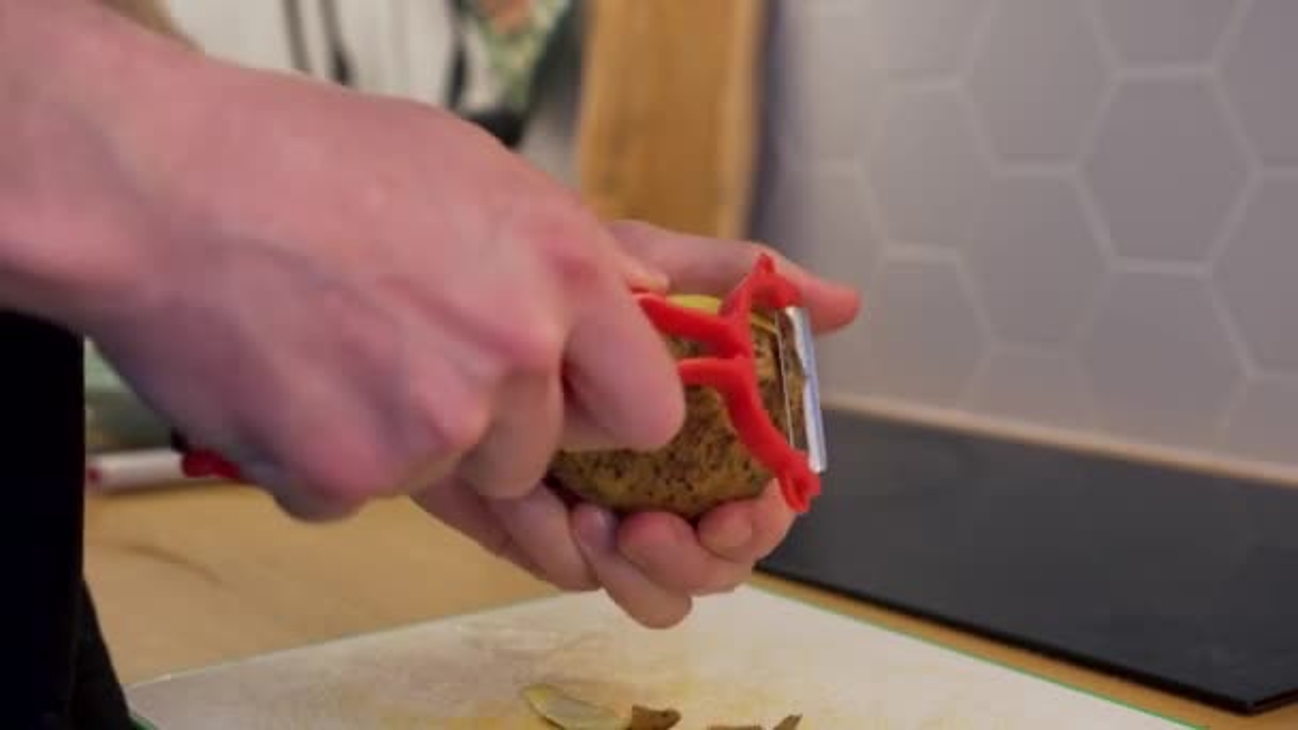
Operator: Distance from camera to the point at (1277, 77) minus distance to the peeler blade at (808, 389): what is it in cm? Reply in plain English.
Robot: The point at (1277, 77) is 26.9 cm farther back.
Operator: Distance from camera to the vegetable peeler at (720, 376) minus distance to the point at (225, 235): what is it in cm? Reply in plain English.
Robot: The vegetable peeler at (720, 376) is 10.2 cm farther back.
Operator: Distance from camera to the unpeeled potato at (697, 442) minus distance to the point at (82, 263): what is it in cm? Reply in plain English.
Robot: The unpeeled potato at (697, 442) is 14.4 cm farther back.
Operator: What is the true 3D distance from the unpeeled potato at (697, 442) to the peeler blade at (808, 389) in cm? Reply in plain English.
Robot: approx 3.7 cm
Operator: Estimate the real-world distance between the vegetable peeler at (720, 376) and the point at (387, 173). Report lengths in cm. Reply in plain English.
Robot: They're about 12.1 cm apart.
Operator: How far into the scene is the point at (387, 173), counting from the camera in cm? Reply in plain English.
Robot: Looks like 47.8 cm.
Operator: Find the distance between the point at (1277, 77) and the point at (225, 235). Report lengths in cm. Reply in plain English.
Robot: roughly 54.3 cm
